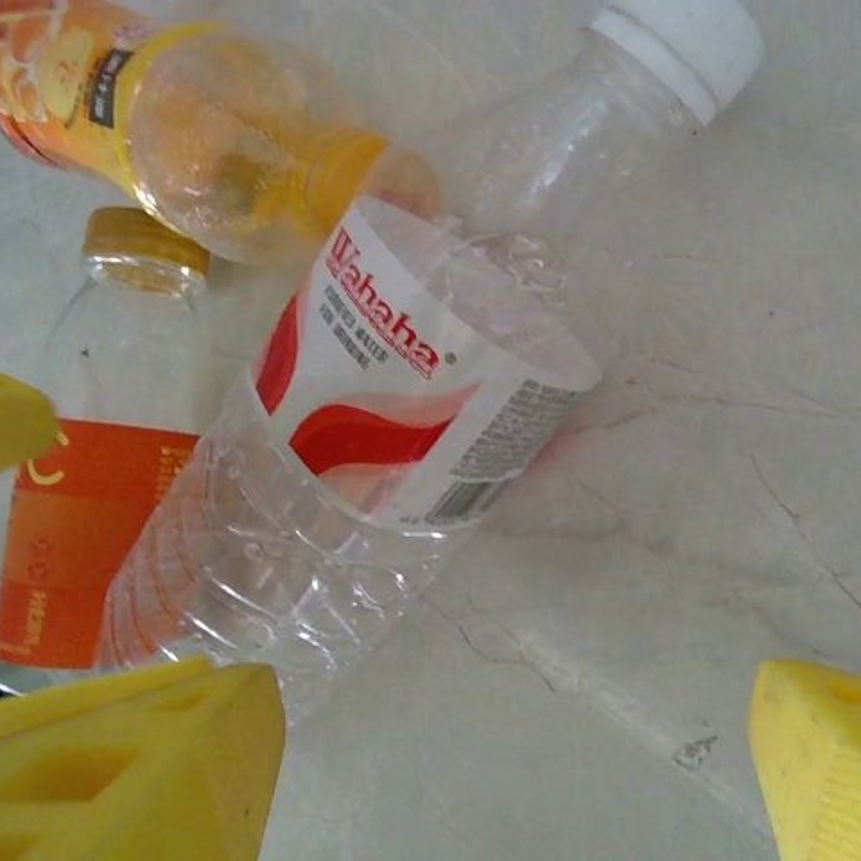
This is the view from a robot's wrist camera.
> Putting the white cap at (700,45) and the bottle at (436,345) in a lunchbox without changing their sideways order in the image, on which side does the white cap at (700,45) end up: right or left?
right
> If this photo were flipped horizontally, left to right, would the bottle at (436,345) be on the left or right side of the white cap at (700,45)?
right
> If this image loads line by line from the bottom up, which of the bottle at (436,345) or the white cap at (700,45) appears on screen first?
the bottle
